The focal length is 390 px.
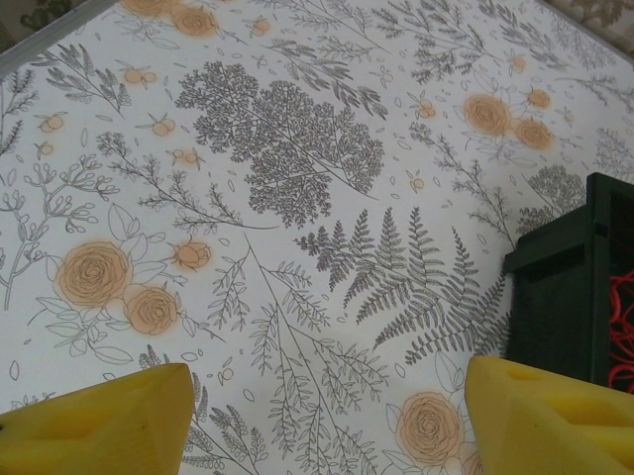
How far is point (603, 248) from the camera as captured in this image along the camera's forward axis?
0.189m

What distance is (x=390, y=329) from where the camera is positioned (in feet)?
0.786

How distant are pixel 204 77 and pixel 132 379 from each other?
24.9cm

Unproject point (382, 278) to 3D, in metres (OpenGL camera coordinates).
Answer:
(0.040, -0.026, -0.250)

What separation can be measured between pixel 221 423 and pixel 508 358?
178mm

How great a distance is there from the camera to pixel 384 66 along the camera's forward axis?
1.014ft

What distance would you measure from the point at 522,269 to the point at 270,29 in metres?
0.258

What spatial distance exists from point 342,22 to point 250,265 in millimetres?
220

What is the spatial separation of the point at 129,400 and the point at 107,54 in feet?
0.925

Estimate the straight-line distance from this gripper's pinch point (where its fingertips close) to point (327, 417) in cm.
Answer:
14.1

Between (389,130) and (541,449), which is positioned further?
(389,130)

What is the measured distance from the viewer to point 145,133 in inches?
10.13

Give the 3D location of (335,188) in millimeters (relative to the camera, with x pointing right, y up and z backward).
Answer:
(10, 34, -266)

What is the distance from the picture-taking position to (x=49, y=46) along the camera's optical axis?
0.268 meters

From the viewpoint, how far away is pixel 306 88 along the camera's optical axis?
0.950 ft

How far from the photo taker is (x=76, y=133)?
0.250 m

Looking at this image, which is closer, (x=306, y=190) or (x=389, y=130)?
(x=306, y=190)

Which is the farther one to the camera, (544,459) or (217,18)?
(217,18)

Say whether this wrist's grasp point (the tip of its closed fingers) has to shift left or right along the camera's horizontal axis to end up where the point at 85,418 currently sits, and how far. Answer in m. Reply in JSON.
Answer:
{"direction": "left", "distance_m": 0.047}

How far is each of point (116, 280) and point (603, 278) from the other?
0.847 feet

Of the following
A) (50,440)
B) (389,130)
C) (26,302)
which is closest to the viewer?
(50,440)

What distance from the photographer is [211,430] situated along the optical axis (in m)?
0.206

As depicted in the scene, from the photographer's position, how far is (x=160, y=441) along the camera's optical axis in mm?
79

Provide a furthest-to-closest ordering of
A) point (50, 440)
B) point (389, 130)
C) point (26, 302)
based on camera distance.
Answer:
point (389, 130)
point (26, 302)
point (50, 440)

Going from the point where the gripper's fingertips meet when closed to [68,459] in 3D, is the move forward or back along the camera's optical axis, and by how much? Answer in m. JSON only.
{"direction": "back", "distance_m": 0.038}

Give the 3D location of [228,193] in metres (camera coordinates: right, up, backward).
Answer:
(-0.060, 0.029, -0.252)

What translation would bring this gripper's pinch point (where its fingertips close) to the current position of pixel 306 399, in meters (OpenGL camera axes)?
(-0.010, -0.057, -0.125)
